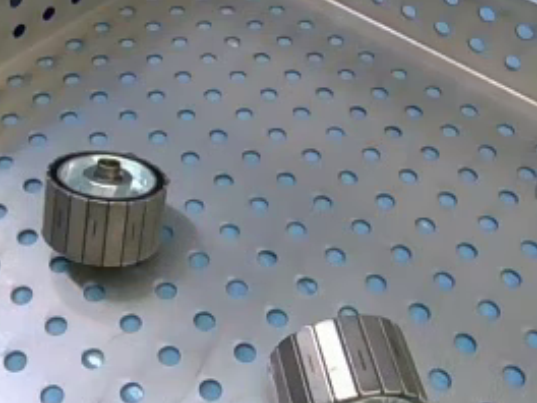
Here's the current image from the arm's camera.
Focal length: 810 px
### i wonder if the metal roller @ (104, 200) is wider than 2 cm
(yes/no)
Yes

